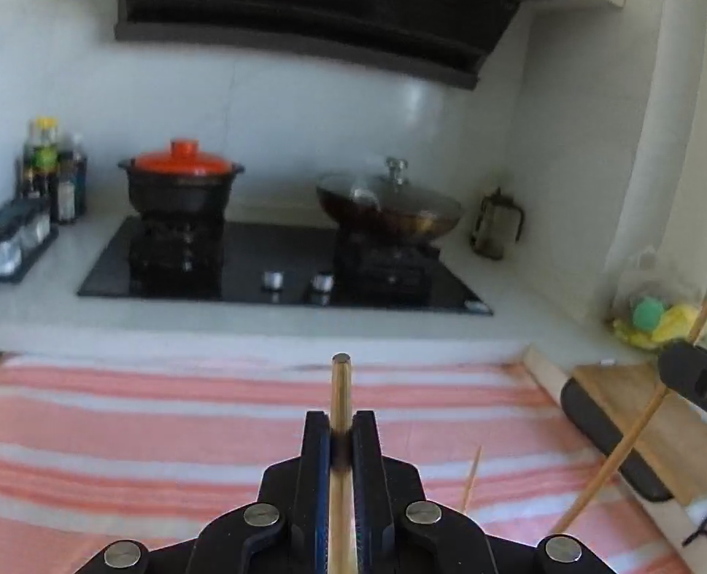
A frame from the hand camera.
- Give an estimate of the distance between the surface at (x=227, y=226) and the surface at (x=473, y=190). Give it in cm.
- Just about 70.0cm.
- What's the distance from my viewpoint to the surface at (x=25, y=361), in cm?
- Its depth is about 51.7cm.
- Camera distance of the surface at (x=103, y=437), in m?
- About 0.445m from the camera.
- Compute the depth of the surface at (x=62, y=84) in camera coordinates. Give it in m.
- The depth is 0.846m.
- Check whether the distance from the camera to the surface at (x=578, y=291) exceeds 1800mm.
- no
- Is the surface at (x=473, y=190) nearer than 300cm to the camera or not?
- yes
